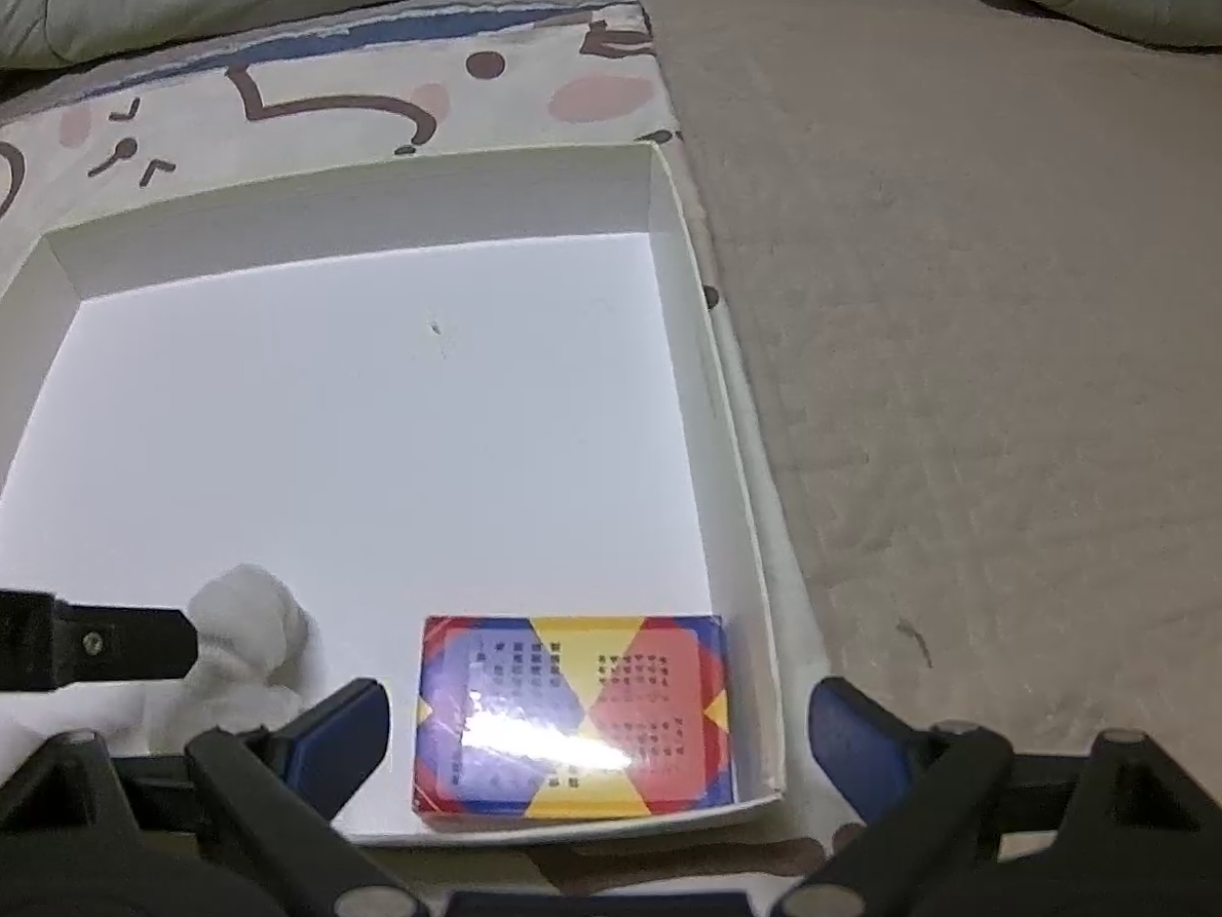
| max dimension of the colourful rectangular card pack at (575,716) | 9 cm. |
